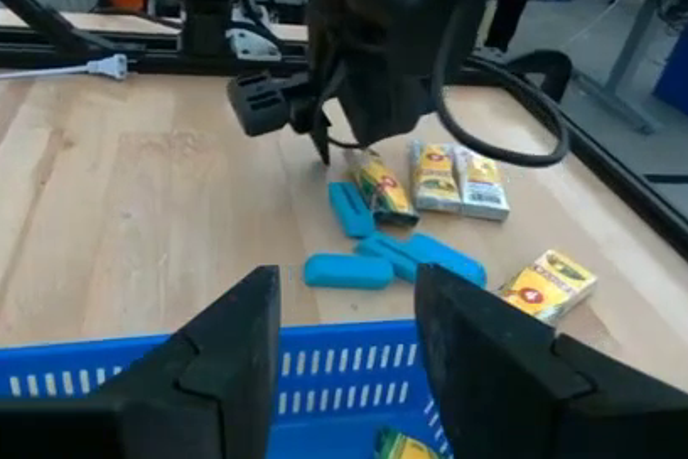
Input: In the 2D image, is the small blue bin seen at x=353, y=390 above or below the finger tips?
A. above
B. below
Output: B. below
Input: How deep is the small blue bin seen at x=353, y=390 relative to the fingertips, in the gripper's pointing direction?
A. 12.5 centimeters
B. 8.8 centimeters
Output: A. 12.5 centimeters
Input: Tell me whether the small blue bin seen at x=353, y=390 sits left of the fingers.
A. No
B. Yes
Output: A. No
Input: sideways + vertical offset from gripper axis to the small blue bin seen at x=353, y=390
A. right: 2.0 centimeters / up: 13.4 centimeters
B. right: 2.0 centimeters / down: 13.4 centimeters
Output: B. right: 2.0 centimeters / down: 13.4 centimeters
